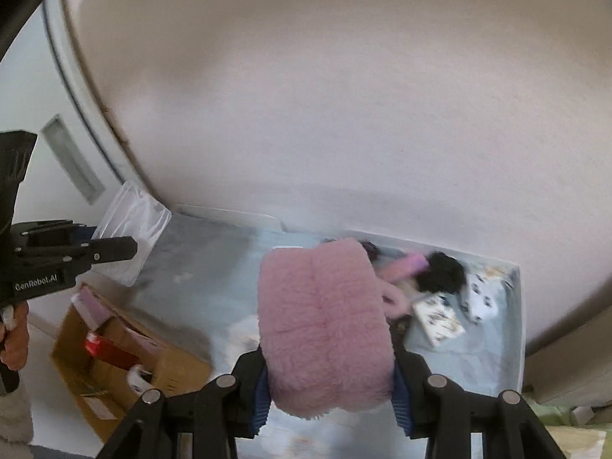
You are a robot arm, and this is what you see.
Question: Does the width of the fluffy pink pouch exceed 10 cm? Return a boolean.
Answer: False

Question: What's the distance from my viewpoint to the open cardboard box (cm)? Reply in plain English.
Answer: The distance between the lens and the open cardboard box is 29.0 cm.

